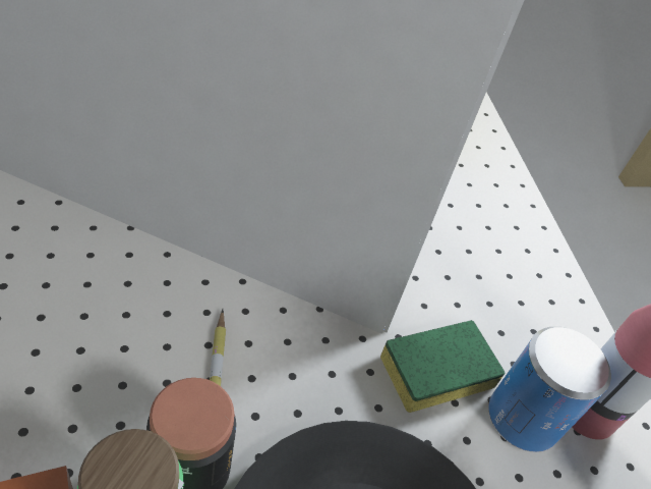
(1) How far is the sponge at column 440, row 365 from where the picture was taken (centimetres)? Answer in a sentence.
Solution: From the look of it, the sponge at column 440, row 365 is 63.7 cm from the camera.
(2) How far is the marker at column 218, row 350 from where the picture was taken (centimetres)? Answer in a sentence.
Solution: From the look of it, the marker at column 218, row 350 is 62.7 cm from the camera.
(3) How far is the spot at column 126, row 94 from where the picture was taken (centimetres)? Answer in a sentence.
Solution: From the look of it, the spot at column 126, row 94 is 59.7 cm from the camera.
